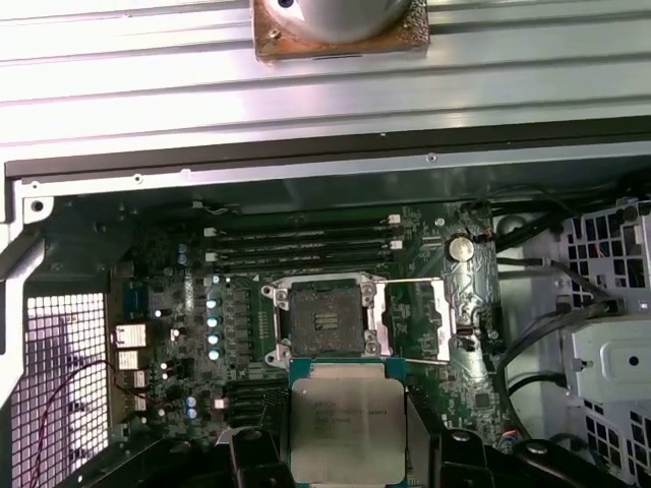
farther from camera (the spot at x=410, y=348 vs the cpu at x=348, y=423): spot at x=410, y=348
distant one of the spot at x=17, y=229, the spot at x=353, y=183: spot at x=353, y=183
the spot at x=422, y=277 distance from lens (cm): 33.0
